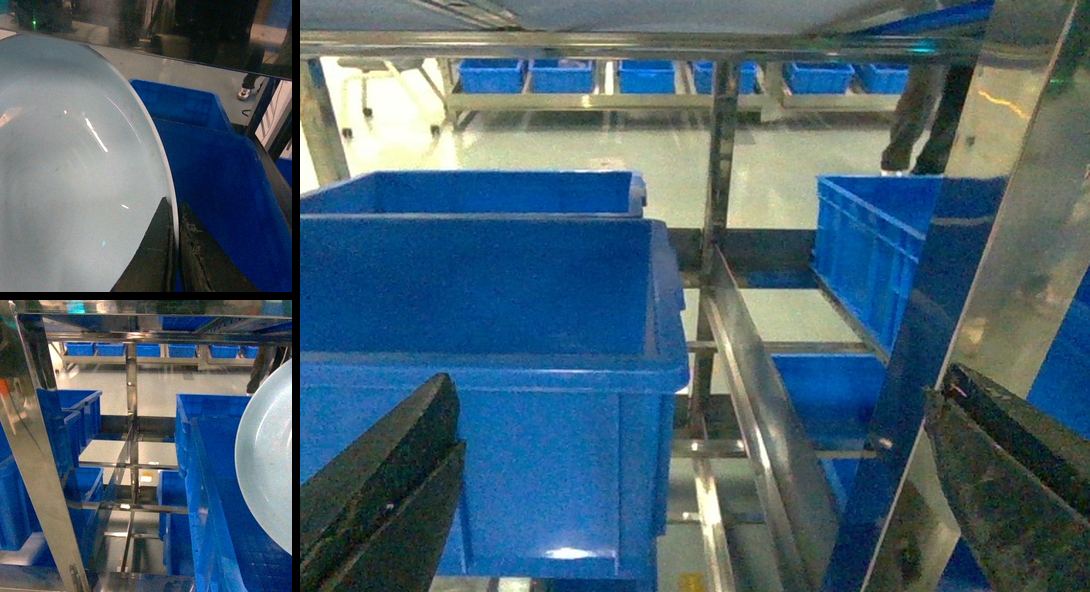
Prompt: Is the steel post at (1020, 224) less than 0.2 metres away from the gripper tips or not?
a. Yes b. No
Response: a

